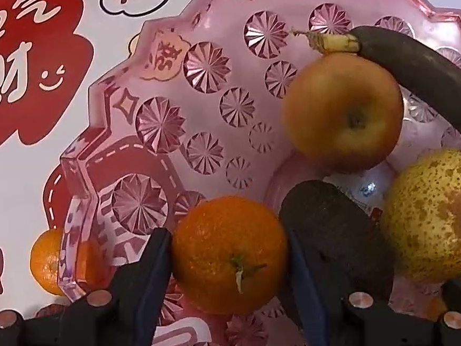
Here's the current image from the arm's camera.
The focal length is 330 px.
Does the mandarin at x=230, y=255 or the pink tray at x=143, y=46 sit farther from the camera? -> pink tray
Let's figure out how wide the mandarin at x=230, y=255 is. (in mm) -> 39
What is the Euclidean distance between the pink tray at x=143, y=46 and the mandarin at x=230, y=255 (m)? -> 0.111
